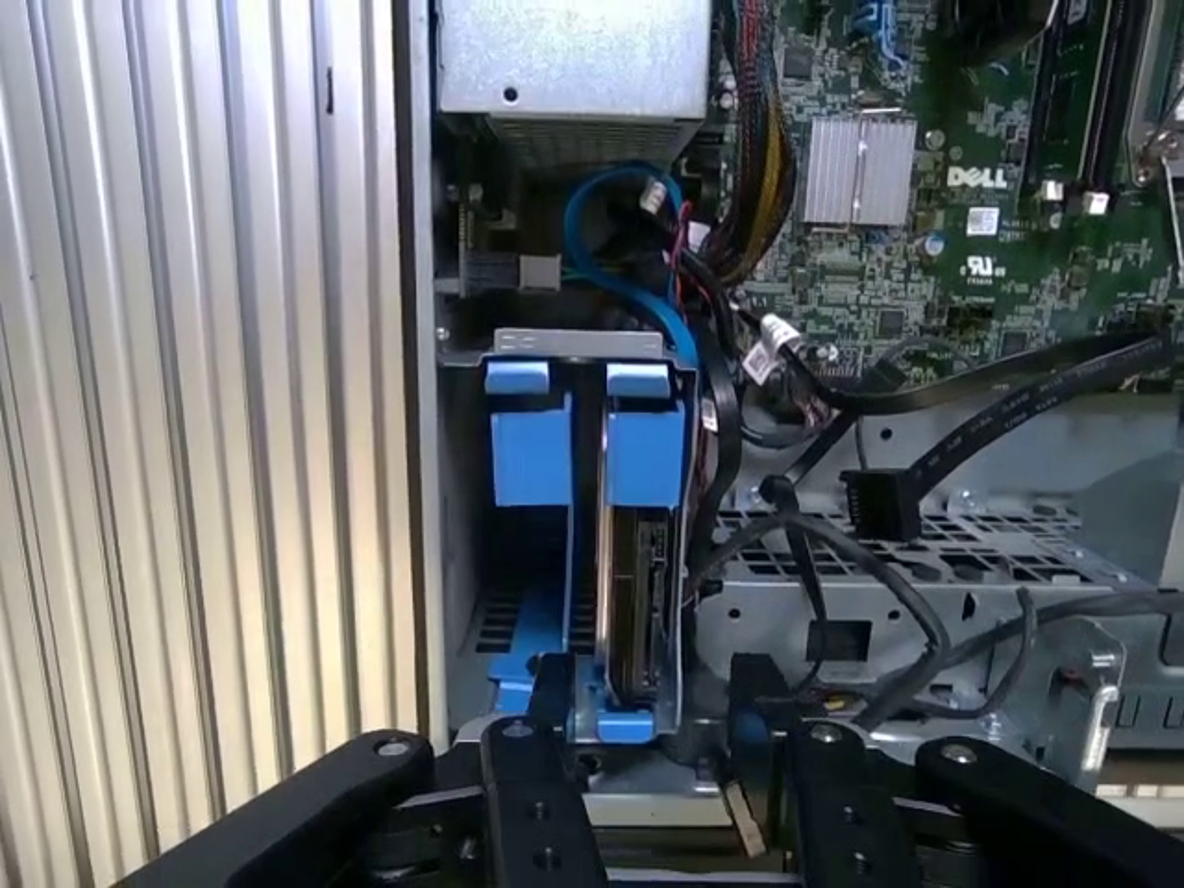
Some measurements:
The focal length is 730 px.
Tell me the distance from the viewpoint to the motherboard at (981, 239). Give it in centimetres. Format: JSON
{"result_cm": 31.8}
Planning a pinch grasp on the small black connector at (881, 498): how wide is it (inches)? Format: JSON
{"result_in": 0.5}
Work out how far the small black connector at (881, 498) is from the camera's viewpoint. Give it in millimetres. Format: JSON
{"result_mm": 143}
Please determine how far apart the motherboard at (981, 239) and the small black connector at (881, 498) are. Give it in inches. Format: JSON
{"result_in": 9.1}
